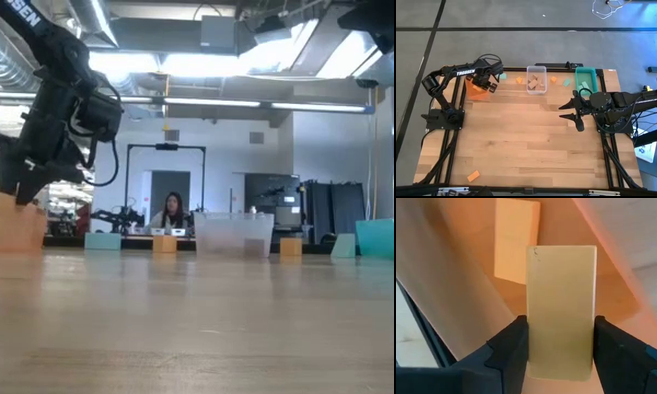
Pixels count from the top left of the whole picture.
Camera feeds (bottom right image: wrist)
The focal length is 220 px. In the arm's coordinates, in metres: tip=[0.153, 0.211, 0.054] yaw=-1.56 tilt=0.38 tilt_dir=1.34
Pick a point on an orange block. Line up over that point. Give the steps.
Orange block: at (561, 310)
Spot straight below the gripper: (558, 328)
Offset right in the image ≈ 0.004 m
Offset up in the image ≈ 0.015 m
Image right, in the arm's axes = (cos(yaw), sin(yaw)) = (cos(-1.56), sin(-1.56)) = (0.011, -1.000)
Image up, in the arm's axes = (-sin(yaw), cos(yaw)) = (1.000, 0.011)
Move = offset right * image right + offset up * image up = 0.004 * (0.011, -1.000) + 0.015 * (1.000, 0.011) = (0.015, -0.004) m
Goal = tip + move = (0.153, 0.211) + (0.015, -0.004) = (0.168, 0.207) m
Length of the move = sqrt(0.015^2 + (-0.004)^2) = 0.016 m
Lined up to begin with (within 0.02 m)? 0.016 < 0.02, so yes
